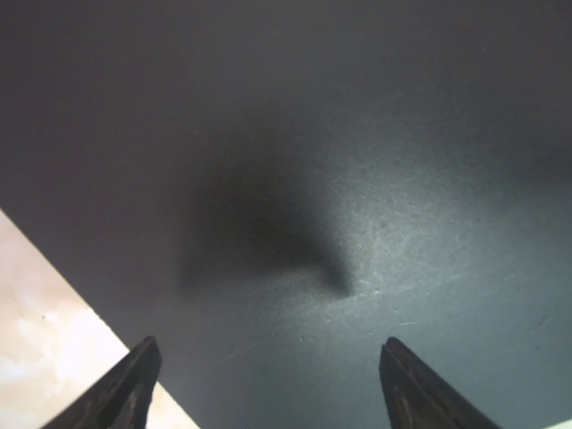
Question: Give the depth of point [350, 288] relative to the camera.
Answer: I'd estimate 0.114 m.

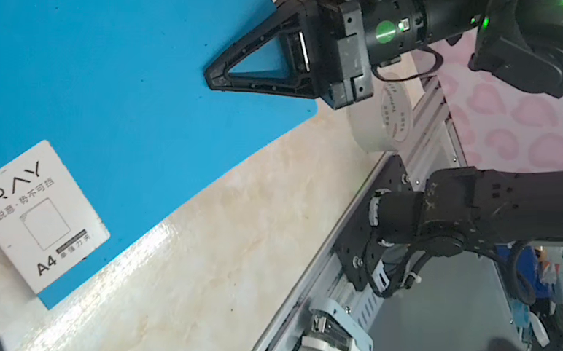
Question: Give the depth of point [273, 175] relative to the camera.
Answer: I'd estimate 0.538 m.

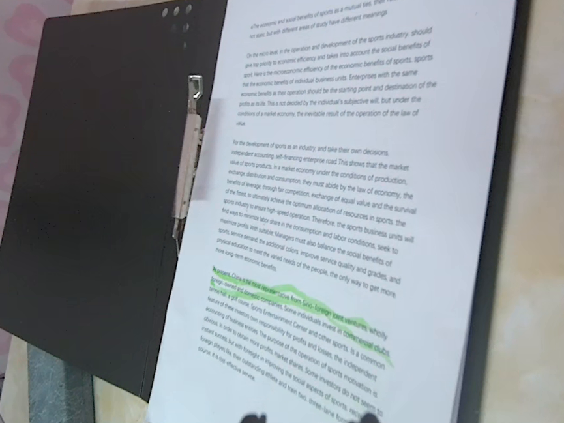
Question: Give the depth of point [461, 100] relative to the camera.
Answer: I'd estimate 0.195 m.

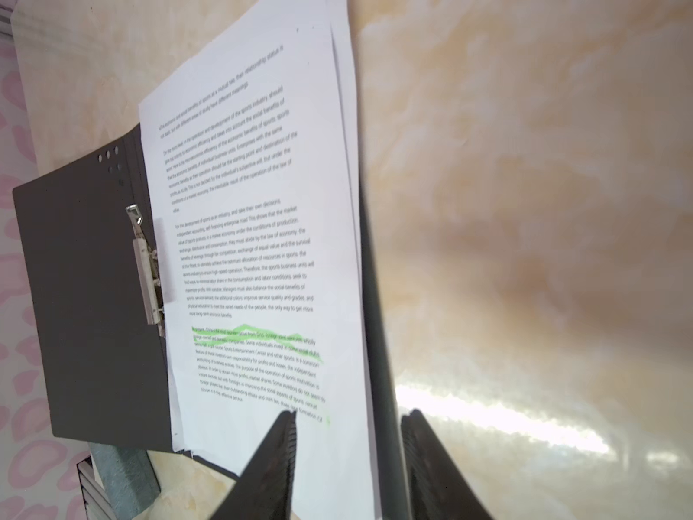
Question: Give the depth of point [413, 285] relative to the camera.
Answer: I'd estimate 0.144 m.

